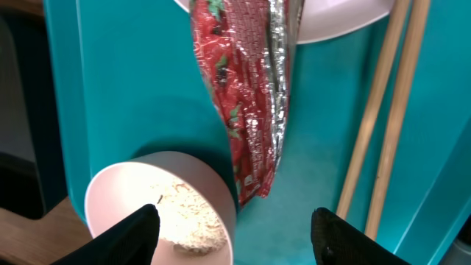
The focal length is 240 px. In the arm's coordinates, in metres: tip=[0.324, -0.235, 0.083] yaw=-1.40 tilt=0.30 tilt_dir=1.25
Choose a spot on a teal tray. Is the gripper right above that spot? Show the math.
Teal tray: pixel (136, 110)
Where the gripper would land: (256, 167)
Error right in the picture: about -0.110 m
Error up in the picture: about 0.017 m
Picture right, in the arm's axes = (cos(yaw), sin(yaw)) = (cos(-1.40), sin(-1.40)) = (0.170, -0.985)
Picture up, in the arm's axes = (-sin(yaw), cos(yaw)) = (0.985, 0.170)
Move = error right * picture right + error up * picture up = -0.110 * (0.170, -0.985) + 0.017 * (0.985, 0.170) = (-0.002, 0.111) m
Target = tip + move = (0.324, -0.235) + (-0.002, 0.111) = (0.322, -0.124) m
Length of the move = sqrt((-0.002)^2 + 0.111^2) = 0.111 m
Lined up (within 0.02 m)? 0.111 >= 0.02, so no
